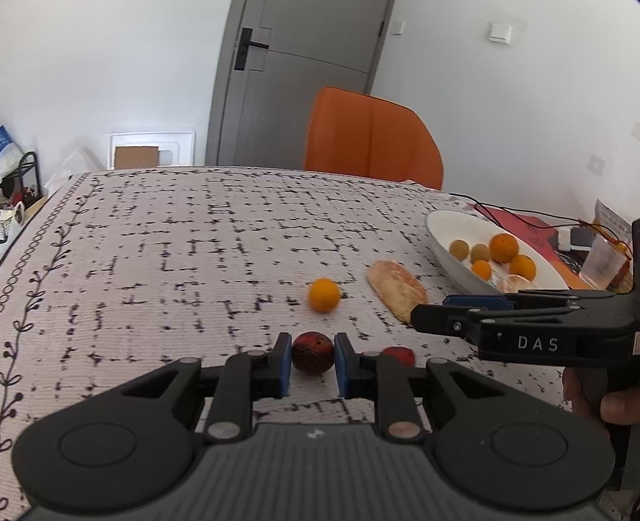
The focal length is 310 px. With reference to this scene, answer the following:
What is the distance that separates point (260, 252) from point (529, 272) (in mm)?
309

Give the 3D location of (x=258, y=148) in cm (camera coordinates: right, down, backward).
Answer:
(-33.2, -61.0, -157.4)

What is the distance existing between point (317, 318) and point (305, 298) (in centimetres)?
2.0

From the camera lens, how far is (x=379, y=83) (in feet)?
5.018

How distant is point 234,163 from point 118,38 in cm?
97.7

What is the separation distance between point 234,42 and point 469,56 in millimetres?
1088

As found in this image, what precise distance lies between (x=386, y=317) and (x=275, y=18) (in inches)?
63.47

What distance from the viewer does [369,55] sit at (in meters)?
1.477

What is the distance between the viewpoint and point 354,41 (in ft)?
4.583

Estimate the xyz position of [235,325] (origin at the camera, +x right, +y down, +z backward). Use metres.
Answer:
(-0.053, 0.041, -0.188)

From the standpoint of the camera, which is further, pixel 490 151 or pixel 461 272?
pixel 490 151

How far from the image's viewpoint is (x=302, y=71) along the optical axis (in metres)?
1.415

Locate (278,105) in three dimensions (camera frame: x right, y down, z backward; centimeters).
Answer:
(-21.7, -82.4, -148.2)

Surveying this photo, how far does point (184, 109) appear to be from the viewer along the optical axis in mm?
1316

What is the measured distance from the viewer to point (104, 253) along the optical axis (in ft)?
0.687

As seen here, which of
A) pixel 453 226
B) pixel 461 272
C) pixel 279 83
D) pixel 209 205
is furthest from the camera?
pixel 279 83

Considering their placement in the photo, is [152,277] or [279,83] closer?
[152,277]

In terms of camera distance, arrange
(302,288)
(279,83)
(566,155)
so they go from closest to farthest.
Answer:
(302,288) < (566,155) < (279,83)

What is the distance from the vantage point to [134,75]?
1.096 m

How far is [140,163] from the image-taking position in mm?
1315

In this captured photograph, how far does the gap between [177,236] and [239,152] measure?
144.4cm

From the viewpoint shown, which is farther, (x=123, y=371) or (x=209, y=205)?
(x=209, y=205)

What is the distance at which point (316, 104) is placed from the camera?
2.211 feet
